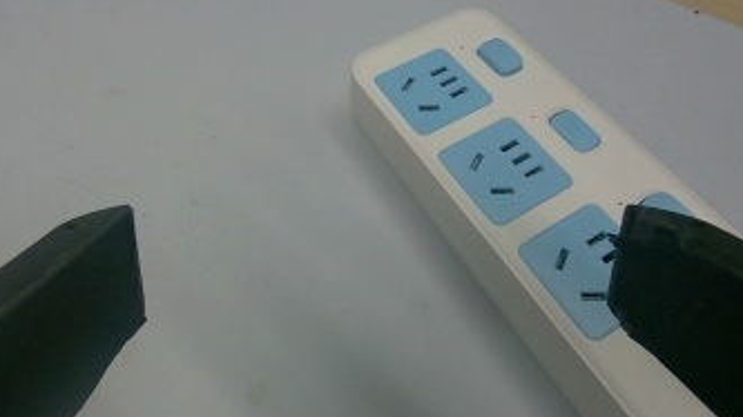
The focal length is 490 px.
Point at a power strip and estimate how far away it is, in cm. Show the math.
Position in the image: (525, 172)
Opposite edges: (485, 286), (654, 158)
Span in pixels = sqrt((654 - 485)^2 + (286 - 158)^2) = 212 px
True span: about 7.4 cm
Depth = focal length * true span / span in pixels = 490 * 7.4 / 212 = 17.1 cm
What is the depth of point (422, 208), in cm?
19.3
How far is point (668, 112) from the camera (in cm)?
21.4
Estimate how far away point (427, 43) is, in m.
0.200
